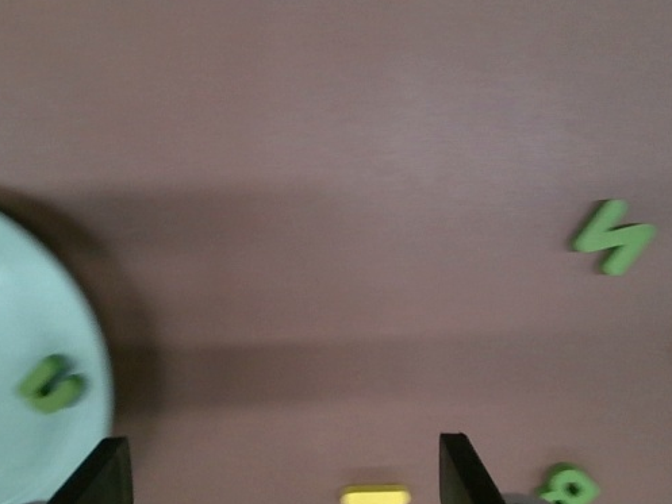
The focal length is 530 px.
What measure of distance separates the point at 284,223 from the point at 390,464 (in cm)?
14.2

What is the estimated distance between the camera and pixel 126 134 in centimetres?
24.9

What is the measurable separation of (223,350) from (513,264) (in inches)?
6.14

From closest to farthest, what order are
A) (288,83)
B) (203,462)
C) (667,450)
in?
(288,83) → (203,462) → (667,450)

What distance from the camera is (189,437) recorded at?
0.27m

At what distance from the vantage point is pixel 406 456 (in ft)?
0.93

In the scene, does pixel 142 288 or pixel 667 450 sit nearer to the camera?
pixel 142 288

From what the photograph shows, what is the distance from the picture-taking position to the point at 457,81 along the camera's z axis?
26.0 cm

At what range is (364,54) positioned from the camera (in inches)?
9.99

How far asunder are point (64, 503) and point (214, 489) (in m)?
0.18

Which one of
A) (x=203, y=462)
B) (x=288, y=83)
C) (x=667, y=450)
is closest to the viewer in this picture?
(x=288, y=83)

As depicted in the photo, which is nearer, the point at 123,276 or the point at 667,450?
the point at 123,276

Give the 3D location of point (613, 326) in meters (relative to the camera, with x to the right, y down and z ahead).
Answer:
(0.149, 0.040, 0.284)

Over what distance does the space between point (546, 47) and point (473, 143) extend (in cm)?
5.9

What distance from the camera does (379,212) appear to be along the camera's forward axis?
264mm

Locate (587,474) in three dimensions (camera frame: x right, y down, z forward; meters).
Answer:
(0.140, 0.125, 0.294)

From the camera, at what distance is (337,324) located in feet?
0.89

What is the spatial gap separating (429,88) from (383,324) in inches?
4.77

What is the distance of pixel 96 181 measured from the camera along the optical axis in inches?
9.85

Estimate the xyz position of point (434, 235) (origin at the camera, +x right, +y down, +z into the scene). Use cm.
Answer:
(5.0, -0.8, 26.8)

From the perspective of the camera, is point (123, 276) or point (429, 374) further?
point (429, 374)

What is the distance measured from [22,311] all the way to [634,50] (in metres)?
0.33

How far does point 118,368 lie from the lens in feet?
0.86
